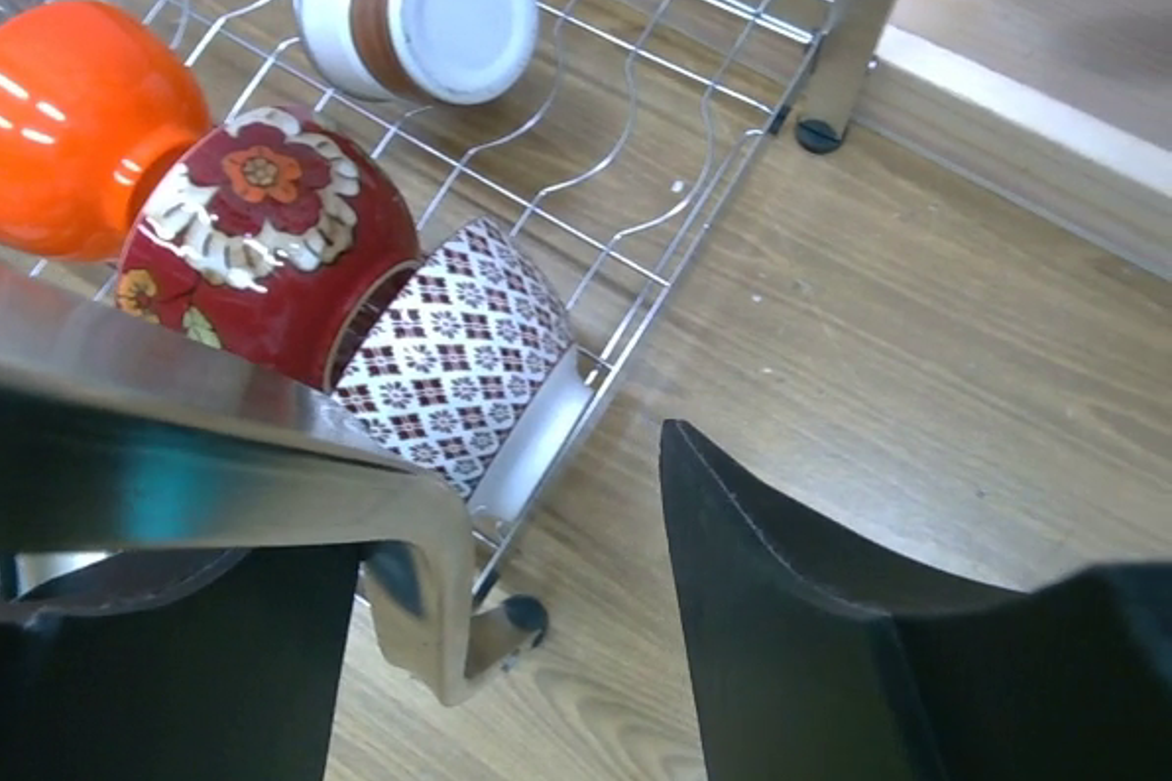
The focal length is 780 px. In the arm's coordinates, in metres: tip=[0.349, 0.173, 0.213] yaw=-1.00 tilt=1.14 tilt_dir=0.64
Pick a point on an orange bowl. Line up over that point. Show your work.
Orange bowl: at (67, 111)
Where the gripper would land: (606, 499)
Error right in the picture ≈ -0.184 m
Error up in the picture ≈ 0.136 m
Picture right, in the arm's axes = (cos(yaw), sin(yaw)) = (cos(-1.00), sin(-1.00)) = (0.540, -0.841)
Picture up, in the arm's axes = (-sin(yaw), cos(yaw)) = (0.841, 0.540)
Move = error right × picture right + error up × picture up = -0.184 × (0.540, -0.841) + 0.136 × (0.841, 0.540) = (0.015, 0.228) m
Goal = tip + move = (0.349, 0.173) + (0.015, 0.228) = (0.364, 0.401) m
Distance to move = √(0.015² + 0.228²) = 0.228 m
Lined up before moving (within 0.02 m)? 0.228 ≥ 0.02, so no
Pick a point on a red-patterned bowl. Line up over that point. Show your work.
Red-patterned bowl: at (274, 244)
Where the gripper would land: (606, 499)
Error right in the picture ≈ -0.087 m
Error up in the picture ≈ 0.070 m
Picture right, in the arm's axes = (cos(yaw), sin(yaw)) = (cos(-1.00), sin(-1.00)) = (0.540, -0.841)
Picture up, in the arm's axes = (-sin(yaw), cos(yaw)) = (0.841, 0.540)
Move = error right × picture right + error up × picture up = -0.087 × (0.540, -0.841) + 0.070 × (0.841, 0.540) = (0.012, 0.111) m
Goal = tip + move = (0.349, 0.173) + (0.012, 0.111) = (0.361, 0.284) m
Distance to move = √(0.012² + 0.111²) = 0.112 m
Lined up before moving (within 0.02 m)? 0.112 ≥ 0.02, so no
